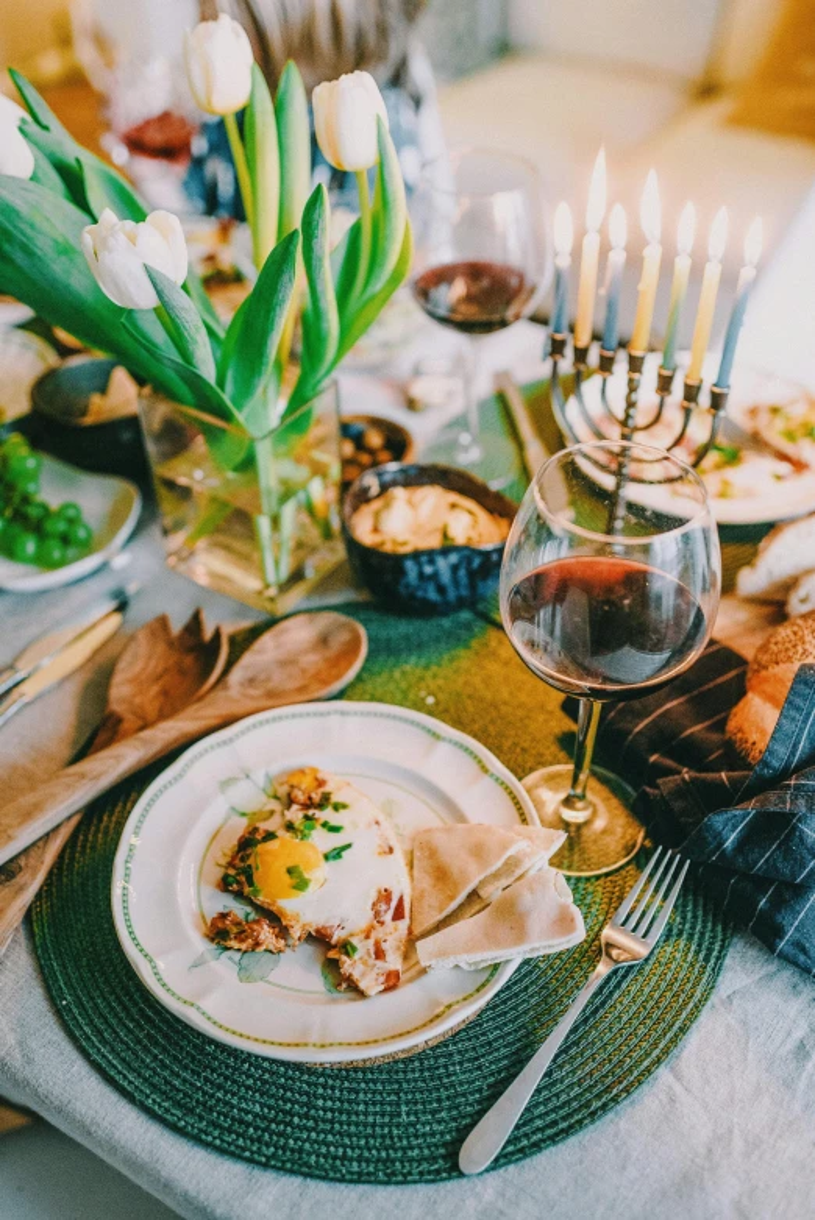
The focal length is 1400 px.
Measured along its longest side, the larger of the fried egg at (330, 875) and the silver fork at (615, 954) is the silver fork.
The ceramic serving platter at (300, 974) is approximately 198 millimeters in width.
Taking its longest dimension, the wine glass at (608, 613) measures about 207 millimeters.
The green woven placemat at (437, 1075) sits 641 millimeters from the camera.
As the crow flies, the silver fork at (615, 954) to the wine glass at (608, 613) is 166 millimeters.
The wine glass at (608, 613) has a width of 100 millimeters.
Comparing how far the wine glass at (608, 613) and the clear glass vase at (249, 498) are from the camera, the nearer is the wine glass.
